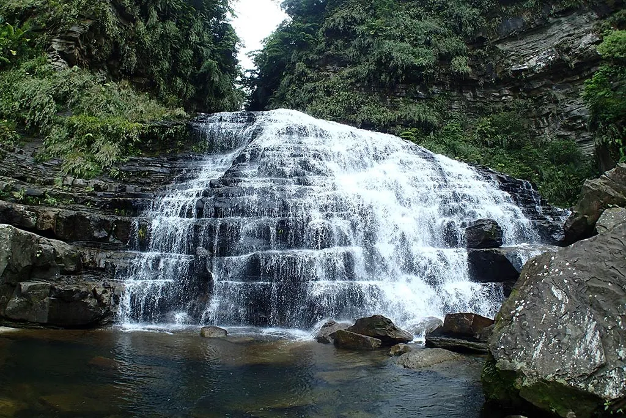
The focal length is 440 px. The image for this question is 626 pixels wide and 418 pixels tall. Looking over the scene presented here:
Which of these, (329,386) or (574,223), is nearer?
(329,386)

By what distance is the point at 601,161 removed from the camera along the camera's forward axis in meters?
17.6

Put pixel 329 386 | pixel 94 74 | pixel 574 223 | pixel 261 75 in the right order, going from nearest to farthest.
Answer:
pixel 329 386, pixel 574 223, pixel 94 74, pixel 261 75

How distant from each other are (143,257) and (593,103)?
1736cm

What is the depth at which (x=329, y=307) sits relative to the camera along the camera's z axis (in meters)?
10.0

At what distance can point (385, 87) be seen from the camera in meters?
25.5

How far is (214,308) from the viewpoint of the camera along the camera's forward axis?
34.0ft

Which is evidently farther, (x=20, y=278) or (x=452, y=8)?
(x=452, y=8)

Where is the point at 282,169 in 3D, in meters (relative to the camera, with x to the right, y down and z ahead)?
(-1.02, -1.29, 14.43)

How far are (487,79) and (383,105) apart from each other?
20.9 ft

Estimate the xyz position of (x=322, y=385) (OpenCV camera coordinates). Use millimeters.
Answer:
(125, 2328, 5773)

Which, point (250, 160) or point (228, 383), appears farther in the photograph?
point (250, 160)

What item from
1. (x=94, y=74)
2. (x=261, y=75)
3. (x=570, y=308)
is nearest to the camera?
(x=570, y=308)

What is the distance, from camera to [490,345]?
458 centimetres

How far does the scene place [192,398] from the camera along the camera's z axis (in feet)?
17.1

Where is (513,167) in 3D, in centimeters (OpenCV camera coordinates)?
(984, -201, 2147)

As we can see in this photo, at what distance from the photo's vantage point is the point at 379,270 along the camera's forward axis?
11484 millimetres

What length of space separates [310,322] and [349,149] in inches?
348

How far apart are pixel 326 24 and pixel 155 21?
11320mm

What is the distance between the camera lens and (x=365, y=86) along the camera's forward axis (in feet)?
84.7

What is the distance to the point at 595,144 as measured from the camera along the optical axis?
693 inches

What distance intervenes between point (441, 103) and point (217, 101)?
42.2 ft

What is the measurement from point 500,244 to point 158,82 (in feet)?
57.5
